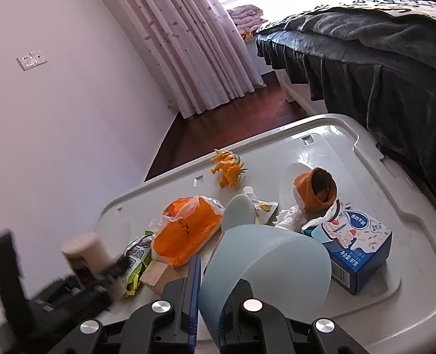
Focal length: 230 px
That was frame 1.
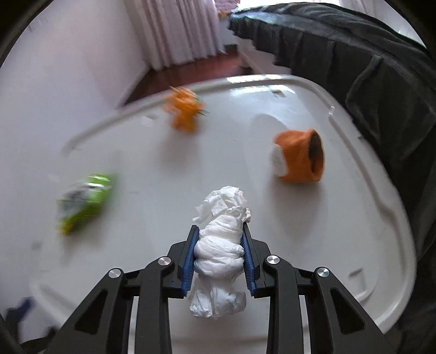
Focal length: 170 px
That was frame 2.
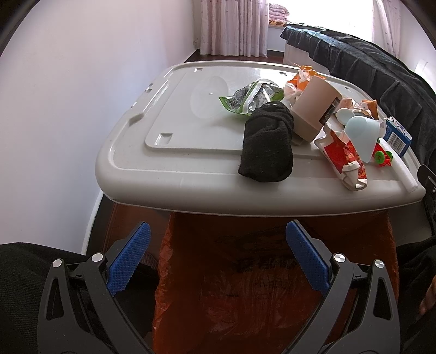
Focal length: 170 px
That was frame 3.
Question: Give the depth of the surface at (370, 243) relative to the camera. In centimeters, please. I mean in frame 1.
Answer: 15.7 cm

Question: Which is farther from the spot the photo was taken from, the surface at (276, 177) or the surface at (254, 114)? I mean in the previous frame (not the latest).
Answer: The surface at (254, 114)

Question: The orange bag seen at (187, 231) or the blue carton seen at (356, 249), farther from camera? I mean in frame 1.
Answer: The orange bag

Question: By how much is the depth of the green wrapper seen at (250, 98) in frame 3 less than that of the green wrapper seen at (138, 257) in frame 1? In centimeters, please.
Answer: 9.5 cm

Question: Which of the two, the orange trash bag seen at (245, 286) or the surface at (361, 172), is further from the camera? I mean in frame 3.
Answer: The orange trash bag seen at (245, 286)

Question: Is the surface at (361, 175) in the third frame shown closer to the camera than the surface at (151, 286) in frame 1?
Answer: Yes

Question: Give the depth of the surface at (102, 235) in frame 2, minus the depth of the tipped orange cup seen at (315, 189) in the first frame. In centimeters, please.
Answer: -9.7 cm

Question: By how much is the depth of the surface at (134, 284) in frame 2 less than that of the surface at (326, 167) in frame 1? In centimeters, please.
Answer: 27.0 cm

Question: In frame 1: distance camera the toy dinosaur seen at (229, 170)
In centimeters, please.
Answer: 38.8 cm

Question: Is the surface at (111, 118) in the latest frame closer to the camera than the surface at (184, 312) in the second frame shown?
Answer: No

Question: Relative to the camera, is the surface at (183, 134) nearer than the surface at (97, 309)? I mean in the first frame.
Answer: No

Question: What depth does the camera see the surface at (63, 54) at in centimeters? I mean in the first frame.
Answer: 90.3 cm

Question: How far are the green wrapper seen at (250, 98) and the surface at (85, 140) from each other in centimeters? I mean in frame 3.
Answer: 49.0 cm

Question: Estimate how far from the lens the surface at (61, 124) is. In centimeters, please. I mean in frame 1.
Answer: 82.7 cm

